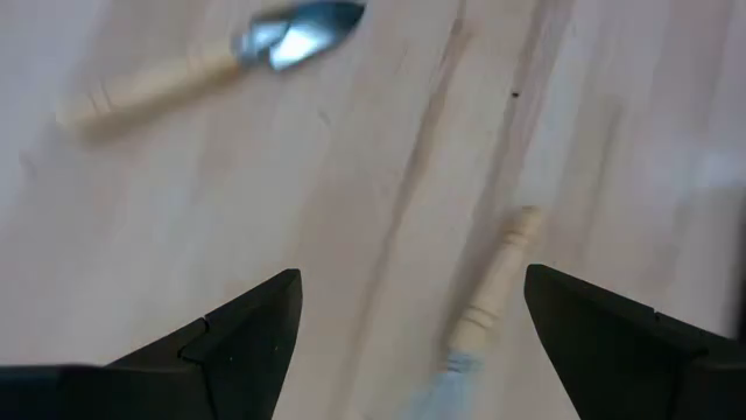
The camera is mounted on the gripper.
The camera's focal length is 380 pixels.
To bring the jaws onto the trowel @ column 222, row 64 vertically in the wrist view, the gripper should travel 6.2 cm up.
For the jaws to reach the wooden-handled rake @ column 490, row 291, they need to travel 5.2 cm right, 5.4 cm down and 8.3 cm forward.
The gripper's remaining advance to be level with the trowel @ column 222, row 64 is 13.2 cm.
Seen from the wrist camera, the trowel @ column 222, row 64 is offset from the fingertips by 9.8 cm left.
